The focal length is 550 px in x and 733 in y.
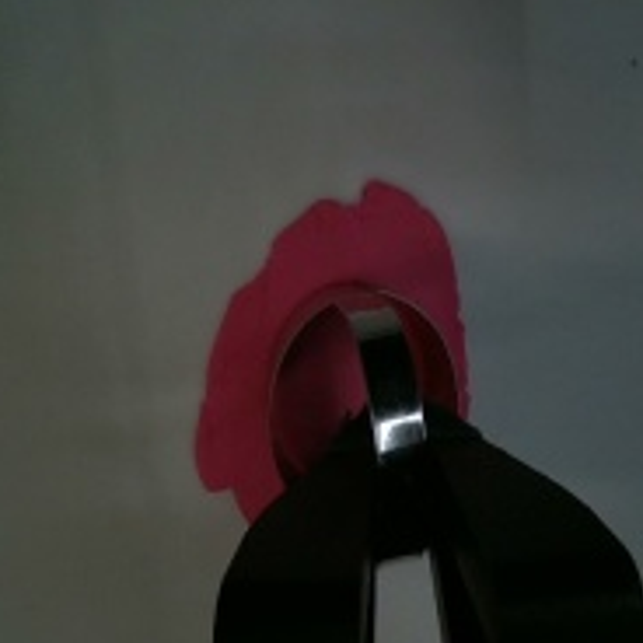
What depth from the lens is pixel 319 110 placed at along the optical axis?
20.8cm

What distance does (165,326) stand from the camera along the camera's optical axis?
0.21 m

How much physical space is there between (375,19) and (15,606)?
8.44 inches

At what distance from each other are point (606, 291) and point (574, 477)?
6.2 centimetres

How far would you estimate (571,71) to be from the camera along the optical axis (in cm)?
21.8

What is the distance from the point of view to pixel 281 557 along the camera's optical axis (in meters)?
0.08

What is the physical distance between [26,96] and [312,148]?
9.8 cm

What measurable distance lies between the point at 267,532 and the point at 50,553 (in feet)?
0.53

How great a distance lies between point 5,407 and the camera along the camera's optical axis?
8.02 inches

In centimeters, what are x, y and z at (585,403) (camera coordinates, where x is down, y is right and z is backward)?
(2.7, 11.5, -22.9)

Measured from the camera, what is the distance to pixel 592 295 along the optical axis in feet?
0.74

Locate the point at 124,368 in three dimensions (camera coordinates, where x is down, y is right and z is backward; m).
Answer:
(0.013, -0.073, -0.208)

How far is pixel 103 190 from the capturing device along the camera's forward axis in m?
0.20

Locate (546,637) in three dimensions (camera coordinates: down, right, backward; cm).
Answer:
(3.0, 2.9, -6.6)

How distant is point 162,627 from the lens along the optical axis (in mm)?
218

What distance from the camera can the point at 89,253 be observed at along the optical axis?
0.20 metres

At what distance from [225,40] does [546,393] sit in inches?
6.49

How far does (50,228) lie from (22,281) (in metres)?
0.02
